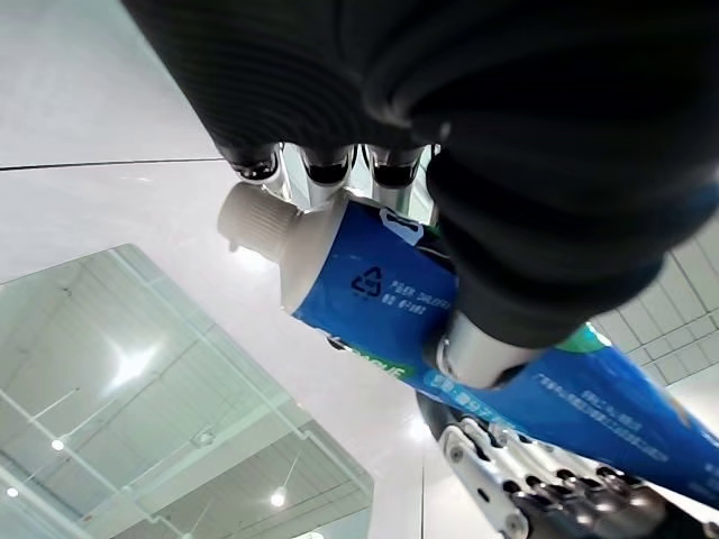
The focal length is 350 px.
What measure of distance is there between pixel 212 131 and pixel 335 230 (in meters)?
0.04

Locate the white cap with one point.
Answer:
[253,219]

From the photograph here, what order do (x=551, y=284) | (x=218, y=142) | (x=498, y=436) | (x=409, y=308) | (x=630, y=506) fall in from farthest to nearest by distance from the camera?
(x=498, y=436), (x=630, y=506), (x=409, y=308), (x=218, y=142), (x=551, y=284)

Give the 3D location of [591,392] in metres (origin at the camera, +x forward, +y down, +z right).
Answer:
(0.116, 0.034, 0.074)

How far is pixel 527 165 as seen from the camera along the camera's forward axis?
1.82 inches

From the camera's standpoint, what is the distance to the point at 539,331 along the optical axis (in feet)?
0.24

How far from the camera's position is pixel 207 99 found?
70 millimetres

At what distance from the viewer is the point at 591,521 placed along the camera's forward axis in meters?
0.15

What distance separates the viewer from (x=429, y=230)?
0.389 ft

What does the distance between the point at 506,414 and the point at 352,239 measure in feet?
0.27

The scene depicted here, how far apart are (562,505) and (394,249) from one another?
14.0cm

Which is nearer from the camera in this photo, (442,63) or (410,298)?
(442,63)

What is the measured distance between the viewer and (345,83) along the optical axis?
0.221ft

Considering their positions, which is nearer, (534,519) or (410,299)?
(410,299)

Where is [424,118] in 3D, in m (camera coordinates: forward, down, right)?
(0.057, -0.028, 0.009)

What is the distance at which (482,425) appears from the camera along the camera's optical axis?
208 millimetres

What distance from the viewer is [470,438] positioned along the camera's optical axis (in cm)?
20.4

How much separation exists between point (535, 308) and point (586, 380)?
0.07 meters
